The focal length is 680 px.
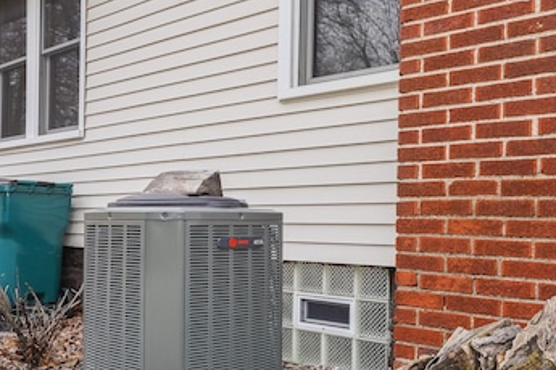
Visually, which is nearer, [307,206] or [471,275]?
[471,275]

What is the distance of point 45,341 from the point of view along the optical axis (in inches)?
152

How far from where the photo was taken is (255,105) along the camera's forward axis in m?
4.26

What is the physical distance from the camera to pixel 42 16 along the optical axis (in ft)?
20.8

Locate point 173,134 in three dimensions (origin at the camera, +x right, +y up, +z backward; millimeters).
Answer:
(-753, 361, -4879)

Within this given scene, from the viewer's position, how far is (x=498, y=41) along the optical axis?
2468 mm

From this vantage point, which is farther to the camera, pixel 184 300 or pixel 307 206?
pixel 307 206

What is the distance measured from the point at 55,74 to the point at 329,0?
3.27m

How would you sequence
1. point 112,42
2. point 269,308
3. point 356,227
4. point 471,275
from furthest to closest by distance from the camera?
1. point 112,42
2. point 356,227
3. point 269,308
4. point 471,275

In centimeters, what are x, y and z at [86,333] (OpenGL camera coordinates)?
(-87, -68, -303)

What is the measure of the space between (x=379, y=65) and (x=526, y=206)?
1.55m

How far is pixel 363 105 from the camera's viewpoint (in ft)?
11.9

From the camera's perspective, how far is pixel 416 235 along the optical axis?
8.83ft

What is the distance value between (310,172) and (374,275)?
72 centimetres

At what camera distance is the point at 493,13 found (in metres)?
2.49

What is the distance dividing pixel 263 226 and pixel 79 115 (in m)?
3.33

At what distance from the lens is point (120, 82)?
5380 mm

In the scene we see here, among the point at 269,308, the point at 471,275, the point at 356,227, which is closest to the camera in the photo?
the point at 471,275

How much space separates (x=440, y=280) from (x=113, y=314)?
1374mm

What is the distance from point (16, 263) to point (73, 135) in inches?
48.0

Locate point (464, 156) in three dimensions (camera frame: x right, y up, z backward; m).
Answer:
(0.70, 0.10, -2.55)

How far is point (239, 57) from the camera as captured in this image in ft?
14.4

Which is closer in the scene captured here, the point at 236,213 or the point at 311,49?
the point at 236,213
